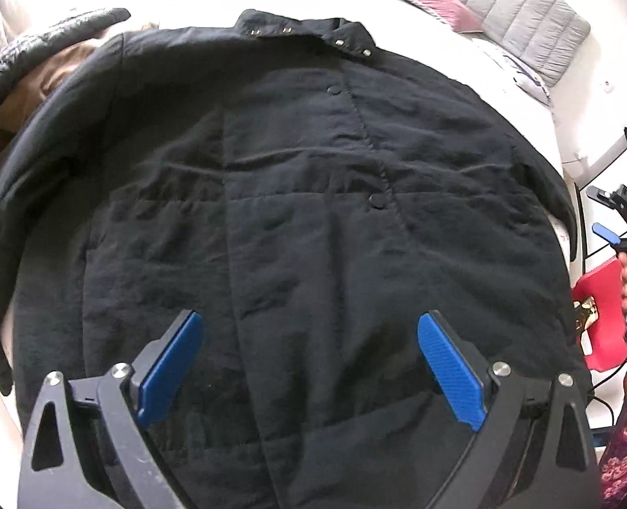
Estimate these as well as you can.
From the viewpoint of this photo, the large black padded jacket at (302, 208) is 19.1 centimeters away.
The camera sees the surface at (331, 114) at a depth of 24.4 centimeters.
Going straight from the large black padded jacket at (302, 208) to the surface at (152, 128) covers 16.3 centimeters.
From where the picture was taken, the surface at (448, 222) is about 21.8 centimeters away.
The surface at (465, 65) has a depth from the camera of 57.2 centimeters.
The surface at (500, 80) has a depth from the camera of 62.2 centimeters.
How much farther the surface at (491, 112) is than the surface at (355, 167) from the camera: 12.4 centimeters.
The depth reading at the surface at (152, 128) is 19.8 centimeters.
